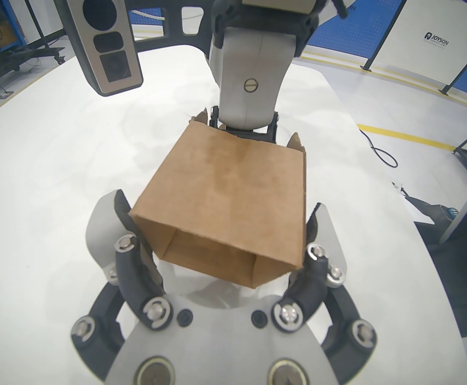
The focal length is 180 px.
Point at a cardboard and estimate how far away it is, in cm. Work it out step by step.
Location: (221, 209)
Edges: (151, 179), (304, 218)
Apparent span = sqrt((304 - 151)^2 + (218 - 179)^2) = 158 px
Actual span: about 7.9 cm
Depth = focal length * actual span / apparent span = 180 * 7.9 / 158 = 9.0 cm
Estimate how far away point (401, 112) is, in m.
1.741
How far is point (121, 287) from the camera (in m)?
0.066
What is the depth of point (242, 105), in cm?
11.6
